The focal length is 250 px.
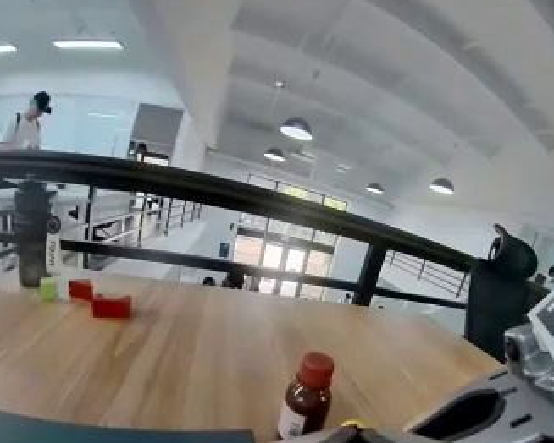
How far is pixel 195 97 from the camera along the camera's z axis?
13.829ft

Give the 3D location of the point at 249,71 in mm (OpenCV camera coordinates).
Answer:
(-600, -2841, 4946)

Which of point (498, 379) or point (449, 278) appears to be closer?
point (498, 379)

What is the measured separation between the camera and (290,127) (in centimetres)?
400.5

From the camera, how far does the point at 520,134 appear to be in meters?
3.420

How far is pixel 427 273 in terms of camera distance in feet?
17.204

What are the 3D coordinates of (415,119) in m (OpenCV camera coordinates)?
(2.564, -2.175, 4.651)

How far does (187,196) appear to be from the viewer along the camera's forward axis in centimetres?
72.7

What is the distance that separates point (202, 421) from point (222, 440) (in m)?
0.110

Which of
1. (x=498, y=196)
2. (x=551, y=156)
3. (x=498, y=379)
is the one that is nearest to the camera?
(x=498, y=379)

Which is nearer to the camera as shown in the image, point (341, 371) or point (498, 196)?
point (341, 371)

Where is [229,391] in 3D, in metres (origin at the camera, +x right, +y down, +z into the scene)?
(-0.069, 0.201, 0.273)

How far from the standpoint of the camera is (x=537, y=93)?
2.508 metres

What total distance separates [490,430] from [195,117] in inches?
212.68

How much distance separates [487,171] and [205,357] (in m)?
6.338

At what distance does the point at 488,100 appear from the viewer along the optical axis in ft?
10.757

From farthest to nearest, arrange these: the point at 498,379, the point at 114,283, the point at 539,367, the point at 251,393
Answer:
1. the point at 114,283
2. the point at 251,393
3. the point at 498,379
4. the point at 539,367

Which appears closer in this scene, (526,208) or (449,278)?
(526,208)

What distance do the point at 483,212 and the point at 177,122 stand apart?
6.404 m

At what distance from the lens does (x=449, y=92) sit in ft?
11.969

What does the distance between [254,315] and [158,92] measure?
16.960ft

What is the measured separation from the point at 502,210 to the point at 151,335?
6.010 meters

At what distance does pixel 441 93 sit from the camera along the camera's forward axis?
3797 mm
